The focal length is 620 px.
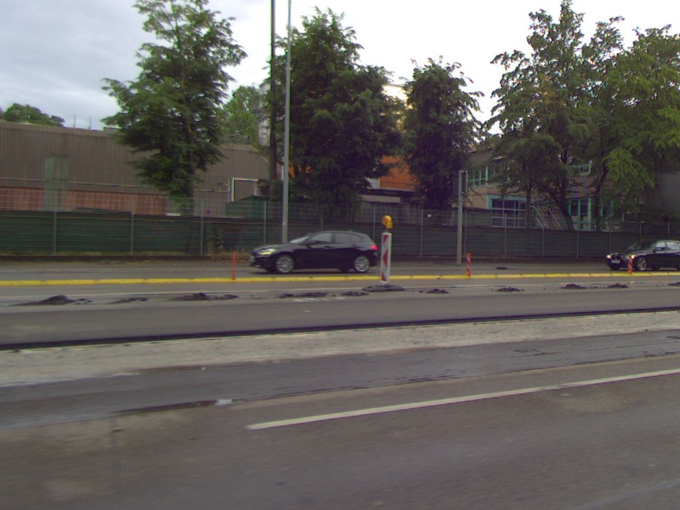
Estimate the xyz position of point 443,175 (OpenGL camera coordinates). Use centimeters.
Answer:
(484, 357, -2839)

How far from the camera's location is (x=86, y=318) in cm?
922

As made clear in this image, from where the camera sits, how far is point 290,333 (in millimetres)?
8703

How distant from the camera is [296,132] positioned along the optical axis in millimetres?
28211

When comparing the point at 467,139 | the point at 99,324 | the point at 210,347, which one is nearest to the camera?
the point at 210,347

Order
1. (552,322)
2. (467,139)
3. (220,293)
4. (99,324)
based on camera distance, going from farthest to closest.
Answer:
(467,139) > (220,293) > (552,322) > (99,324)

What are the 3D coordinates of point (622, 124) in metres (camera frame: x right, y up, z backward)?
(14.98, 6.68, -30.78)

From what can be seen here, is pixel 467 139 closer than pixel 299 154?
No

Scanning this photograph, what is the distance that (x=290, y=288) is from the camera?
1386 cm

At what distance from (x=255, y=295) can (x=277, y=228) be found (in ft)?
48.5

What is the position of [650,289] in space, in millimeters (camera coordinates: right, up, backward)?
(7629, -827, -14190)

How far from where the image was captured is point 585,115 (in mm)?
30148

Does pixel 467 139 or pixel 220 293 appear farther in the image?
pixel 467 139

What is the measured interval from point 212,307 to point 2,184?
120ft

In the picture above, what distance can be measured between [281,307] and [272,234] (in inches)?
658

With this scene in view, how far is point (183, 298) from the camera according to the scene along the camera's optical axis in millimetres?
11581

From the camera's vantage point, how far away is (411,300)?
11.5 m

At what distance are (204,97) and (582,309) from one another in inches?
856

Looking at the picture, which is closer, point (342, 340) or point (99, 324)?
point (342, 340)

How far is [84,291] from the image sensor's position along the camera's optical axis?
42.9 feet

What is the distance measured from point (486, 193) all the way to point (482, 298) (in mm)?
37164

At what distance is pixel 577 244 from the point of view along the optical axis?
33.2 meters

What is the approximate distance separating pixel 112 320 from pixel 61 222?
16698 millimetres
